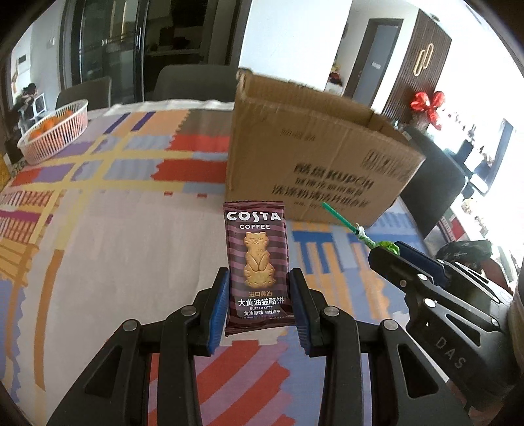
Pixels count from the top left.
Which object is smaller, the cardboard box at pixel (304, 147) or the dark striped Costa biscuit packet at pixel (255, 225), in terms of real physical size?
Answer:
The dark striped Costa biscuit packet.
To place the dark striped Costa biscuit packet at pixel (255, 225) at the cardboard box at pixel (304, 147), would a person move it down or up in the picture?
Answer:
Up.
